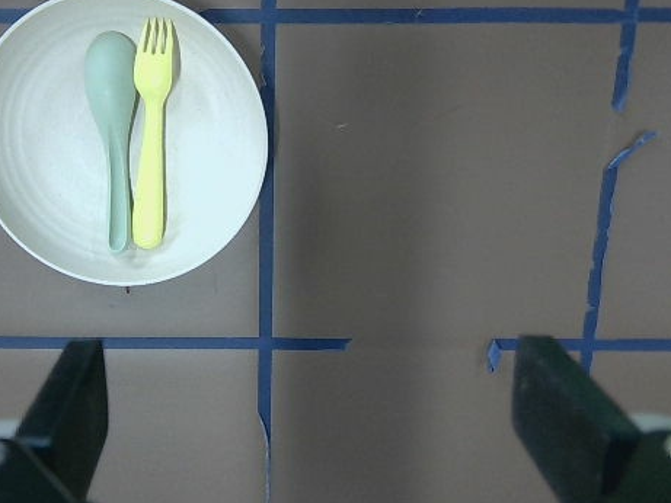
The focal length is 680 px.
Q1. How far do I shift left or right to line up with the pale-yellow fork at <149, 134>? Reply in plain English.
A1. The horizontal offset in the image from the tool tip to the pale-yellow fork at <149, 134> is 0.093 m left.

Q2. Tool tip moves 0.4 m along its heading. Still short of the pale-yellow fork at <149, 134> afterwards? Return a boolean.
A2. false

